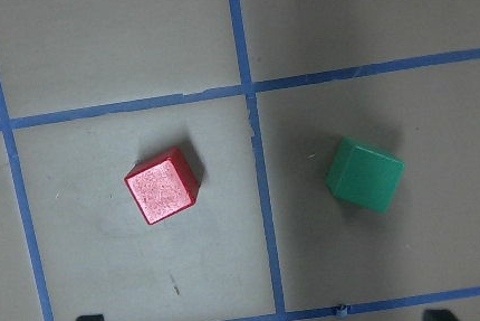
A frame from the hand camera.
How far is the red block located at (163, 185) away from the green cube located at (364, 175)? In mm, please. 180 mm
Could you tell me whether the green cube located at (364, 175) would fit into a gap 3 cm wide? no
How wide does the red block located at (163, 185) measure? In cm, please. 5.9 cm
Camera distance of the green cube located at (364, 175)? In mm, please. 462 mm
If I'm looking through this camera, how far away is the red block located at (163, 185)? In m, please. 0.463 m
